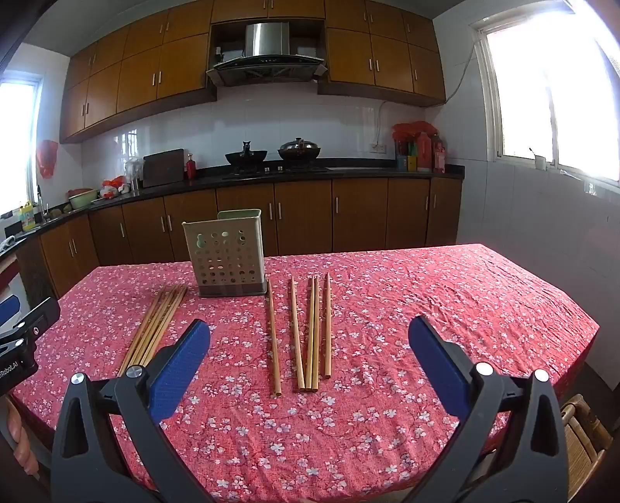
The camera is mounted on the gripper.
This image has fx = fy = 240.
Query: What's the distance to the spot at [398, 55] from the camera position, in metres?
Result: approx. 1.418 metres
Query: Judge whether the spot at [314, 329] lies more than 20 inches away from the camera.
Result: no
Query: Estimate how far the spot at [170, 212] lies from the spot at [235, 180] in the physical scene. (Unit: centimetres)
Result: approx. 50.4 centimetres
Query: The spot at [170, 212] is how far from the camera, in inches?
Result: approx. 55.3 inches
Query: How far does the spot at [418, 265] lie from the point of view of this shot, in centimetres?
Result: approx. 51.9 centimetres
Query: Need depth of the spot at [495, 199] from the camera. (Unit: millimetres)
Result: approx. 1362 millimetres
